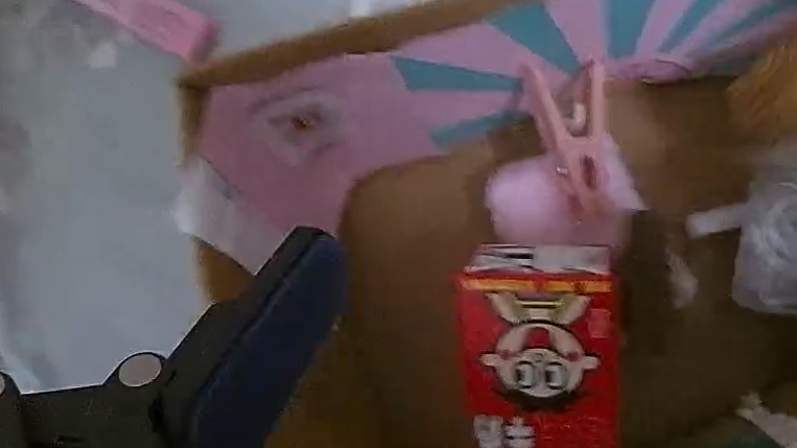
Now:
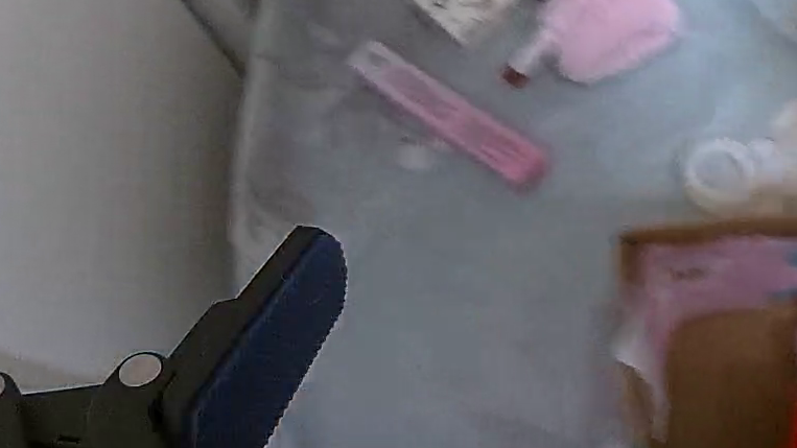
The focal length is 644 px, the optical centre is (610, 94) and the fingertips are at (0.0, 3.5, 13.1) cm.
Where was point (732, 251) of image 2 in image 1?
[323, 80]
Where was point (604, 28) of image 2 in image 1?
out of view
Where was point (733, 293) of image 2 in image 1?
[385, 141]
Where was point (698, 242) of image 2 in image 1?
[276, 75]
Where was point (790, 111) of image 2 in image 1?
out of view
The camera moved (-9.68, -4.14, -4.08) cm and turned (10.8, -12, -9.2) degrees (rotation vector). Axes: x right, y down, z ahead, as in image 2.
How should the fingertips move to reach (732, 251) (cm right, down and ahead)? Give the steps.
Same point in image 1: (323, 80)
Lens distortion: large, but it mostly cancels out here
Corrected for the turn = (323, 80) rotated by (-10.8, 12, 9.2) degrees = (467, 166)
Shift in x = 467 − 732 = -265 px
Pixels from centre = 467 − 610 = -143 px
Depth = (focal length × move right − pixels from centre × move ahead) ÷ shift = (644 × (-9.68) − (-143) × (-4.08)) ÷ (-265) = (-6233.92 − 583.44) ÷ (-265) = -6817.36 ÷ (-265) = 25.7 cm
Right of the camera ≈ 5.1 cm
Down from the camera ≈ 6.5 cm
From the fingertips = (right, down, depth) − fingertips = (5.1, 6.5, 25.7) − (0.0, 3.5, 13.1) = (5.1, 3.0, 12.6) cm
Between the fingers? no
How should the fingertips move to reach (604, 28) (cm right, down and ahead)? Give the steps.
Same point in image 1: out of view, so can't triangulate
Depth by eye ≈ 37.8 cm
Right of the camera = (x − centre x) × depth ÷ focal length = (604 − 610) × 37.8 ÷ 644 = -0.4 cm
Down from the camera = (y − centre y) × depth ÷ focal length = (28 − 94) × 37.8 ÷ 644 = -3.9 cm
From the fingertips = (right, down, depth) − fingertips = (-0.4, -3.9, 37.8) − (0.0, 3.5, 13.1) = (-0.4, -7.4, 24.7) cm
Between the fingers? no
